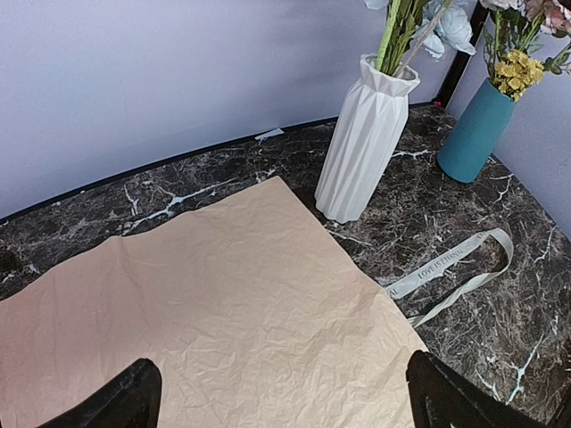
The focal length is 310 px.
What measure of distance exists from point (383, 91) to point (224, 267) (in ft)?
0.938

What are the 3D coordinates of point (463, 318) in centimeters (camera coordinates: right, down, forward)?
(27.1, 15.2, 37.4)

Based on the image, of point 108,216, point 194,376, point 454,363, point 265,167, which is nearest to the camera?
point 194,376

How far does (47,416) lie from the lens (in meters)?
0.225

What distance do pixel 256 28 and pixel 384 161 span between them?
0.284 m

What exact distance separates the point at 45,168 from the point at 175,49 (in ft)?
0.948

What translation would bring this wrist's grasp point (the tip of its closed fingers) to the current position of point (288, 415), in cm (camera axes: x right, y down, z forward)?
(0.9, 16.3, 19.2)

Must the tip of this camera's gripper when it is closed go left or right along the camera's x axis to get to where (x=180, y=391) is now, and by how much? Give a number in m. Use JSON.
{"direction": "left", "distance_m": 0.109}

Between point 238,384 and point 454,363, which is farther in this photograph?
point 454,363

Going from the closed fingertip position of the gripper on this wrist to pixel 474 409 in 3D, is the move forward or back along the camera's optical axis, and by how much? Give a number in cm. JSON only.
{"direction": "back", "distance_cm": 4.0}

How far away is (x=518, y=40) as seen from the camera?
34.2 cm

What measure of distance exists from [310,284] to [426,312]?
0.170 m

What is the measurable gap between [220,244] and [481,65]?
82.3 cm

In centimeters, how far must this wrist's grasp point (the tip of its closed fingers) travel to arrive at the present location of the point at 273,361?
25.5

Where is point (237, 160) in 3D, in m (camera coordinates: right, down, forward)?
(-0.069, -0.094, 0.519)

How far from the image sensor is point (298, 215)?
1.503 feet

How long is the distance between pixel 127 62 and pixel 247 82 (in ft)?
0.680

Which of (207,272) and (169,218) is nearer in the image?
(207,272)

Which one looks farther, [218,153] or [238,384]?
[218,153]

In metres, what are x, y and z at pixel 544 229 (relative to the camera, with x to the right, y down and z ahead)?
(0.603, 0.033, 0.509)

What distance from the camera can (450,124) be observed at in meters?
0.702

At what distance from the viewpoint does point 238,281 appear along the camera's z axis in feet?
1.253

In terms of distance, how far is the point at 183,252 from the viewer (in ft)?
1.296

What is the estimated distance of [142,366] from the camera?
0.269 feet

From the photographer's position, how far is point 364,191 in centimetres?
40.4

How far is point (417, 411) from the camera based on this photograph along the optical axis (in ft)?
0.263

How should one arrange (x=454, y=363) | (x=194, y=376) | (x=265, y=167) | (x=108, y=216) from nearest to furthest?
1. (x=194, y=376)
2. (x=454, y=363)
3. (x=108, y=216)
4. (x=265, y=167)
